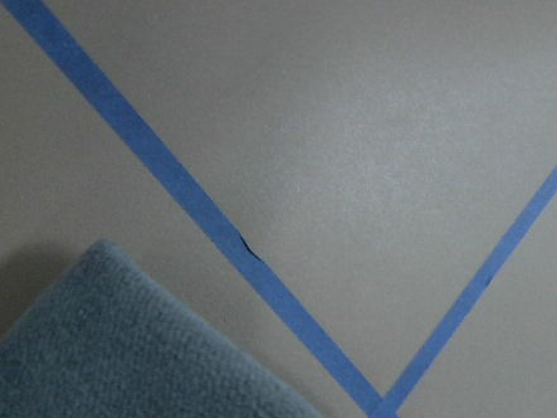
Quick one: depth of pixel (194, 343)? Use centimetres. -> 18.2
If you stretched a string from pixel (194, 343) straight to pixel (454, 287), how long would it be? Use centimetres. -> 13.8
What's the depth to pixel (306, 52)? Use centimetres. -> 23.3
is the camera less than 10 cm away from pixel (267, 228) -> No
